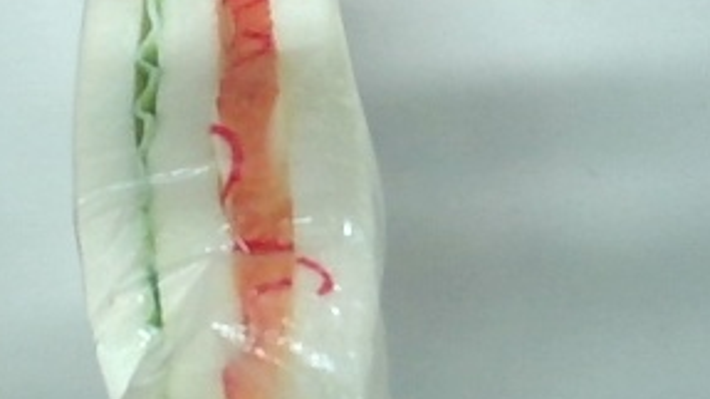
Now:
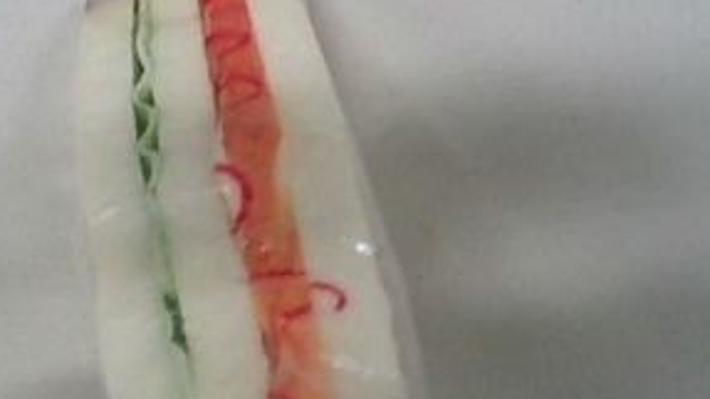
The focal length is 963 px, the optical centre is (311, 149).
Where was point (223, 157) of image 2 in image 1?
moved
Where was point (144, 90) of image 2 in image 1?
moved
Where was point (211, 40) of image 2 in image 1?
moved
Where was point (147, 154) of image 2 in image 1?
moved
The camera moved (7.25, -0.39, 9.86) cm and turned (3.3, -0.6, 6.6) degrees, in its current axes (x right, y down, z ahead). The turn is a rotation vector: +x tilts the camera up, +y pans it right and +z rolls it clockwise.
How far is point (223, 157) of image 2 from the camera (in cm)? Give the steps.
In image 1: it moved, so can't triangulate
Estimated depth ≈ 16.4 cm
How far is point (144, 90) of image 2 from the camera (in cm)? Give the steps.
In image 1: it moved, so can't triangulate
Estimated depth ≈ 17.9 cm
